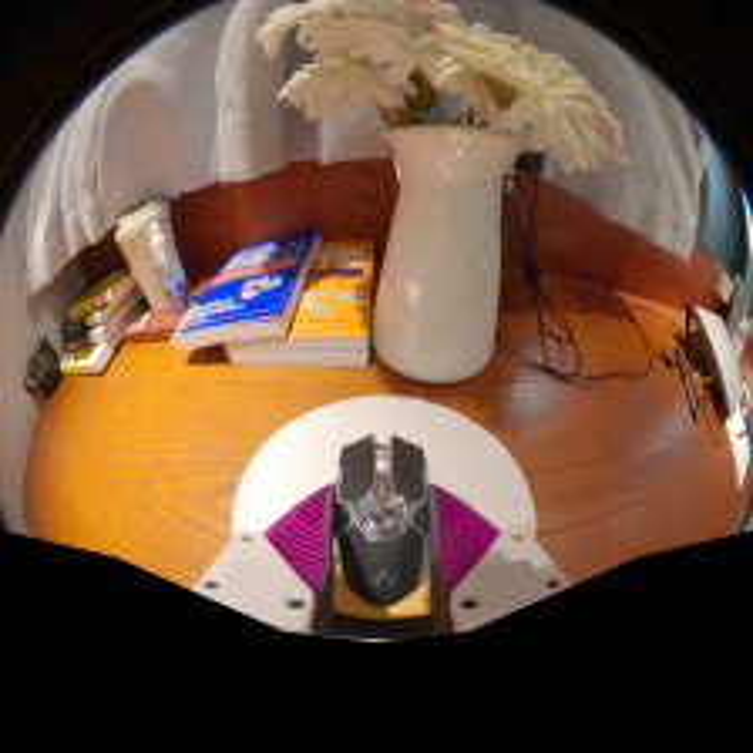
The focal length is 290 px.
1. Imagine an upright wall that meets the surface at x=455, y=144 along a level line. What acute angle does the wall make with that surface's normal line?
roughly 51 deg
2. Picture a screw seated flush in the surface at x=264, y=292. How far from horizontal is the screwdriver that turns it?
roughly 83 deg
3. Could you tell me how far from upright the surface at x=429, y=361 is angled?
roughly 13 deg
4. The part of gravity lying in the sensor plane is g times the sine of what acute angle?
roughly 41 deg
